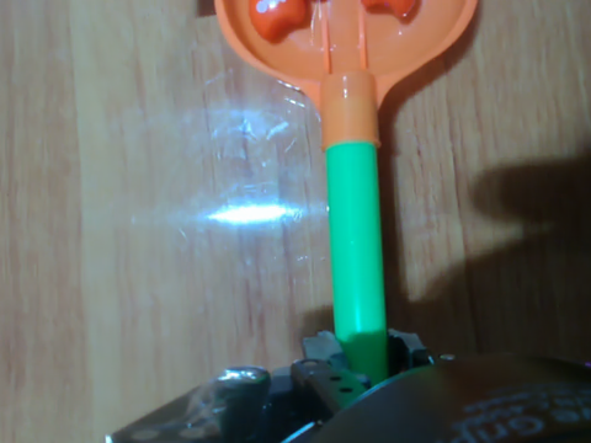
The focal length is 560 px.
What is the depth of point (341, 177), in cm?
18.5
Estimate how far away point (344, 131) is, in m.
0.19
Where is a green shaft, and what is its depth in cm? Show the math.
Pixel: (352, 176)
Edges: (332, 264), (382, 261)
Apparent size = √((382 − 332)² + (264 − 261)²) = 50 px
Physical size ≈ 1.6 cm
Depth = focal length × physical size / apparent size = 560 × 1.6 / 50 = 17.9 cm
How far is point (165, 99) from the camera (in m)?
0.27
